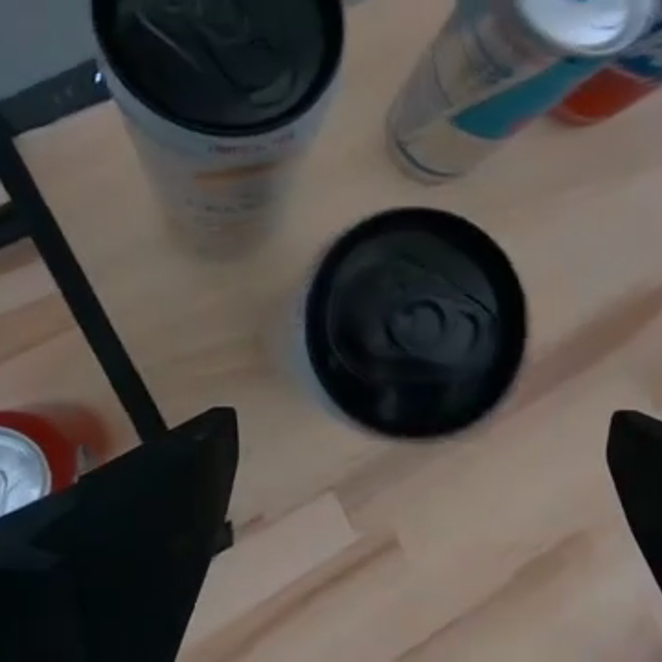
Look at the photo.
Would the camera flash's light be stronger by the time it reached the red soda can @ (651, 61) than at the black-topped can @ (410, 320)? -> No
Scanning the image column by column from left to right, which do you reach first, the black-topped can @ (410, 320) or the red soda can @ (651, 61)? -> The black-topped can
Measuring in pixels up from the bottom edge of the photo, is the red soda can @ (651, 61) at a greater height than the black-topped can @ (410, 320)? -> Yes
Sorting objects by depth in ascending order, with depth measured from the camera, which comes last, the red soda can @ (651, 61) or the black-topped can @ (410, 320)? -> The red soda can
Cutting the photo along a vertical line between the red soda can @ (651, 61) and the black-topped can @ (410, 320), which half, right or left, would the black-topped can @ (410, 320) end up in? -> Left
